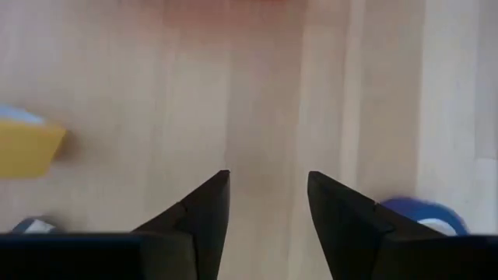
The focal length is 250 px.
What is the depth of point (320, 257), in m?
0.169
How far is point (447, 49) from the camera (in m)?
0.186
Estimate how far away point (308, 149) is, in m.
0.170
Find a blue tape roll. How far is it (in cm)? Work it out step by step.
Location: (424, 215)
Endpoints: (394, 197), (468, 230)
Span in pixels = √((468 − 394)² + (230 − 197)²) = 81 px
Actual span ≈ 5.5 cm
Distance from the camera = focal length × actual span / span in pixels = 250 × 5.5 / 81 = 17.0 cm
